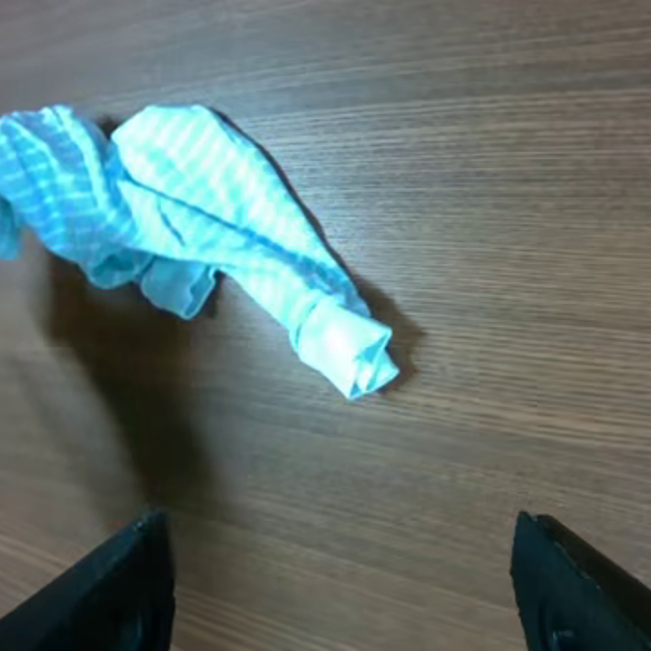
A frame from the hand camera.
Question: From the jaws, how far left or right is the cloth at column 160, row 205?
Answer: left by 4.3 inches

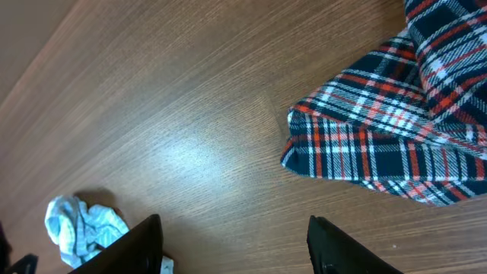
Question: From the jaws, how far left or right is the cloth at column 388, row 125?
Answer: right by 4.6 inches

